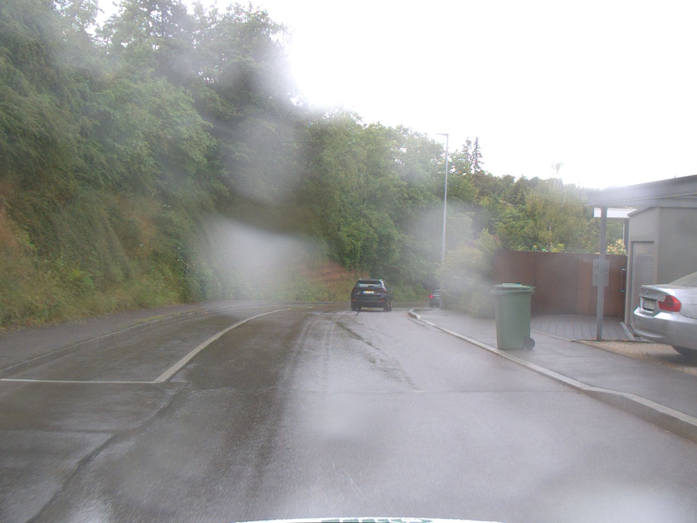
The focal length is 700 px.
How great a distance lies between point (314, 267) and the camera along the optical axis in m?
55.6

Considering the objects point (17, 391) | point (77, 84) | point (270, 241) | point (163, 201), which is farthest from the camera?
point (270, 241)

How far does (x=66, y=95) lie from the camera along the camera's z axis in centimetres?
1848

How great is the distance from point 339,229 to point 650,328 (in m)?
54.9

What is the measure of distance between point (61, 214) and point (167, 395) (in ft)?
37.7

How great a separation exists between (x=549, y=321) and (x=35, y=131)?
13.4 m

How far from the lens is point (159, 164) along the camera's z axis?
2862cm

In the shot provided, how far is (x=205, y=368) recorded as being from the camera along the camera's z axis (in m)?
9.55

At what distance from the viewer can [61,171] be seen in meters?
19.0

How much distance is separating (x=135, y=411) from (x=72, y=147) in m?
11.7

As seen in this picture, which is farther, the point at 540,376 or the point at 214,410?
the point at 540,376

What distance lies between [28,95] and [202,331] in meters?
7.04

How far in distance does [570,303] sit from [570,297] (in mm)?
174

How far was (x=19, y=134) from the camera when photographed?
14.3 meters

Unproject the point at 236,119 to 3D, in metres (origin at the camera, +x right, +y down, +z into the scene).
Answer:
(-6.40, -7.78, 40.19)

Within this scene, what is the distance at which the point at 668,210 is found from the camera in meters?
12.8

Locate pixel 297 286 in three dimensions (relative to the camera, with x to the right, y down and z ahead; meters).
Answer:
(-3.54, 1.62, 48.43)

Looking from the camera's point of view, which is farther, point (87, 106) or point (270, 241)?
point (270, 241)

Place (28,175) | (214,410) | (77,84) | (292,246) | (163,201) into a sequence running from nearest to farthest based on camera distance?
(214,410) < (28,175) < (77,84) < (163,201) < (292,246)

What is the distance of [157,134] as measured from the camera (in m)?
27.5

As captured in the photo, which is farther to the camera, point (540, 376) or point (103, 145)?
point (103, 145)

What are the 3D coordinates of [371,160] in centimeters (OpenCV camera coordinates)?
(224, -941, 6839)

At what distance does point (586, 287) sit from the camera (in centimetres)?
2102
